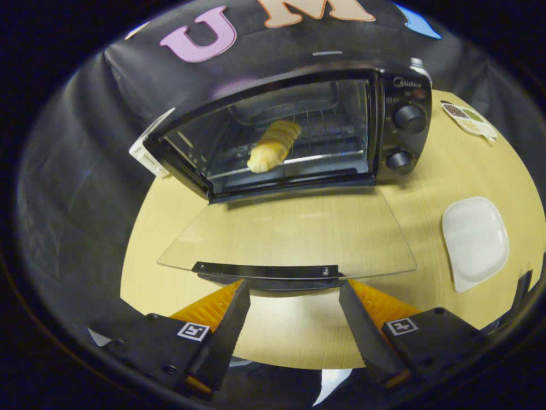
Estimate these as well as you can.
Prompt: How far does the camera sit from the bench located at (438,171)?
Response: ~0.232 m

Prompt: The spot at pixel (277,230) or the spot at pixel (309,260), farther from camera?
Response: the spot at pixel (277,230)

Prompt: What's the distance from my viewpoint to the spot at pixel (163,295)?
Response: ~0.306 m

